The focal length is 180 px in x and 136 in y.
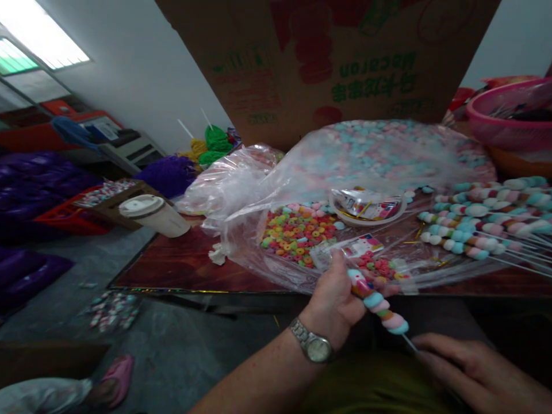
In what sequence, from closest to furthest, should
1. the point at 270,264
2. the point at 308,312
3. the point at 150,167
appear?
the point at 308,312
the point at 270,264
the point at 150,167

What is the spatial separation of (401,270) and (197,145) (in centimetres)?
221.6

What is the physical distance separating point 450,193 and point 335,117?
46.5cm

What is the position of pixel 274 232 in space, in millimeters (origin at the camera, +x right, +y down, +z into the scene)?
(-1, 81, 443)

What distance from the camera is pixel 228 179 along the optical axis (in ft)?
1.557

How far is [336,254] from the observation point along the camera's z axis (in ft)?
0.892

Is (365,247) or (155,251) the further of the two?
(155,251)

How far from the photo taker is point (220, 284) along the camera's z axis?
1.284 ft

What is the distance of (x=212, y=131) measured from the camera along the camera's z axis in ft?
6.236

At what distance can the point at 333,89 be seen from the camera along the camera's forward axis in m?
0.517

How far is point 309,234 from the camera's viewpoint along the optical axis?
1.358 ft

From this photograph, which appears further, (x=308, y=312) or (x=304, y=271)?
(x=304, y=271)

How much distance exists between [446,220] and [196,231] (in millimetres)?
615

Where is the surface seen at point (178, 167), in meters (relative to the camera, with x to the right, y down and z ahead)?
(-0.975, -0.545, 2.061)

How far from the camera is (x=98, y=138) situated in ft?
6.726

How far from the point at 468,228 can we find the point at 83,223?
234.5 cm

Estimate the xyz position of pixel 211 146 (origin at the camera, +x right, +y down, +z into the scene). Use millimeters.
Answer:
(-625, -810, 1964)

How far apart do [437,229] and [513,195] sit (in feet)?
0.475

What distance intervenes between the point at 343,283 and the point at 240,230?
26.3cm

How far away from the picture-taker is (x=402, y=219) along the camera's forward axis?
399 mm

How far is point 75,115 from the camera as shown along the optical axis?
2.066 metres

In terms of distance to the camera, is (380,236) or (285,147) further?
(285,147)

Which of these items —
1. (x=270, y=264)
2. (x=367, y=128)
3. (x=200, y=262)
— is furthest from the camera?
(x=367, y=128)
